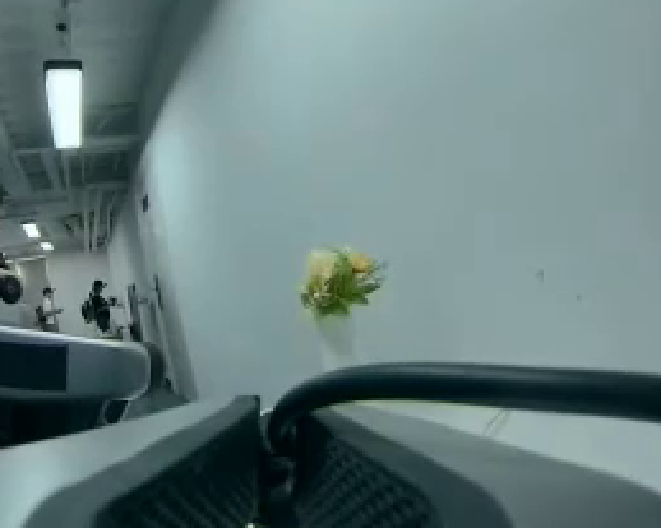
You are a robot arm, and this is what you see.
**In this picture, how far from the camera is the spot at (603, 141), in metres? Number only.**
0.468

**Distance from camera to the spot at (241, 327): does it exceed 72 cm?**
yes

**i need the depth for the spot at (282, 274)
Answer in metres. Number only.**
1.273

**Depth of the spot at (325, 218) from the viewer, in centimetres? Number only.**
101.6

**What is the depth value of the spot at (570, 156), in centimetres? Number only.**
51.0

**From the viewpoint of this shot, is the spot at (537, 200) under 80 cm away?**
yes

